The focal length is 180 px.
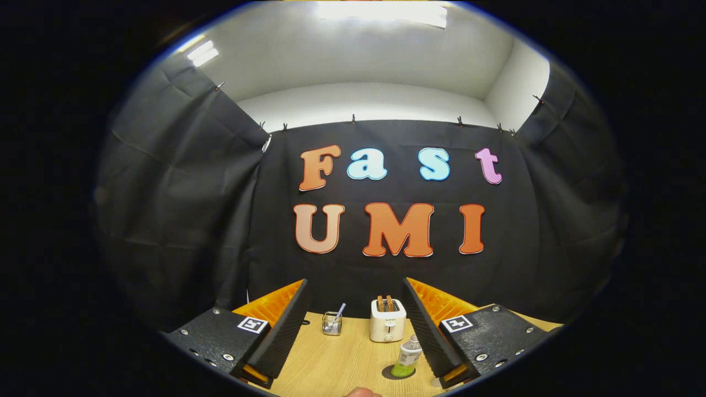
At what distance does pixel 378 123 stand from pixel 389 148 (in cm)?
28.9

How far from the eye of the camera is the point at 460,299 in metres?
0.689

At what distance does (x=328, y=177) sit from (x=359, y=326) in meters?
0.874

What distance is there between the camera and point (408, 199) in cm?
88.0

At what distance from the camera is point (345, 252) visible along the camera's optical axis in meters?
0.840

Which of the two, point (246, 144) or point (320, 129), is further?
point (320, 129)

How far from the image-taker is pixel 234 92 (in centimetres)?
168.1

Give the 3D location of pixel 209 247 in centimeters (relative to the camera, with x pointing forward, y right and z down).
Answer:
(65.5, -74.9, 24.4)

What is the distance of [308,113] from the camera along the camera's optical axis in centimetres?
169.1

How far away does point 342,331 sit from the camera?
0.522 meters

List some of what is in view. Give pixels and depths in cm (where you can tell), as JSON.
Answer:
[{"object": "white toaster", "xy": [387, 322], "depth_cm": 46.7}, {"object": "dark round coaster", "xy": [388, 373]}, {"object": "small clear cup", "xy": [332, 323]}]

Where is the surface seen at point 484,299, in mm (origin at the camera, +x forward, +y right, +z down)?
(663, 690, 583)

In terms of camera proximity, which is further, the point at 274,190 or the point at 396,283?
the point at 274,190

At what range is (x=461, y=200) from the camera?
84.9 cm

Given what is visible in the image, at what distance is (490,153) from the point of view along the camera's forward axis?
93.3cm

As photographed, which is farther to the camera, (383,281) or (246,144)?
(246,144)

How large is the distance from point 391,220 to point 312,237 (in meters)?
0.410

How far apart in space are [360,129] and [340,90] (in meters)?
1.294
